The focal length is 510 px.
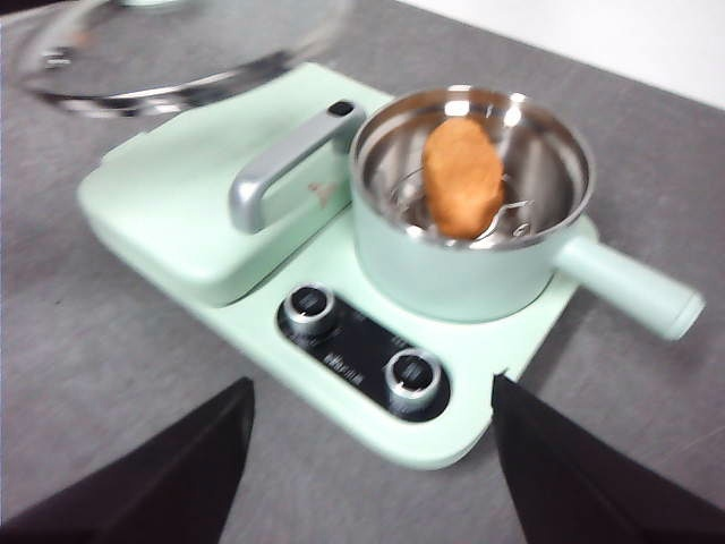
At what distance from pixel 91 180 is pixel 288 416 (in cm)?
24.0

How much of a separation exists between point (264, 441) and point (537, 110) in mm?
301

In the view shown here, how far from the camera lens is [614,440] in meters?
0.364

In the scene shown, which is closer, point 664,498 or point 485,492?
point 664,498

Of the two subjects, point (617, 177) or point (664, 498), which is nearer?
point (664, 498)

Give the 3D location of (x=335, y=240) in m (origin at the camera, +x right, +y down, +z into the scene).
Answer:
(-0.028, -0.023, 0.405)

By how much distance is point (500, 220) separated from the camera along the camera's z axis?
37.8cm

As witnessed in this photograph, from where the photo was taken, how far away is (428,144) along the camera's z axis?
356mm

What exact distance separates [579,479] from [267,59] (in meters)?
0.291

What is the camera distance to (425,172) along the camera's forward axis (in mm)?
354

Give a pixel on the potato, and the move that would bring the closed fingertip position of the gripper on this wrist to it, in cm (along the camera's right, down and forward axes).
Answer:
(463,175), offset (5.9, -9.2, 21.1)

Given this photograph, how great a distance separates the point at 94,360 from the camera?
403mm

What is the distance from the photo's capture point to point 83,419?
374 mm

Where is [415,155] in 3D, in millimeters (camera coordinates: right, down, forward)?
(32, -85, 380)

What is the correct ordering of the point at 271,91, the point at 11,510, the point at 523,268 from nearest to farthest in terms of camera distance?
1. the point at 523,268
2. the point at 11,510
3. the point at 271,91

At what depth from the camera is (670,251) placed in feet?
1.548

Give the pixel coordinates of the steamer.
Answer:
[470, 238]

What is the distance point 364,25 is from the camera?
73.6cm

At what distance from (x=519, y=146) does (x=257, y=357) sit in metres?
0.242
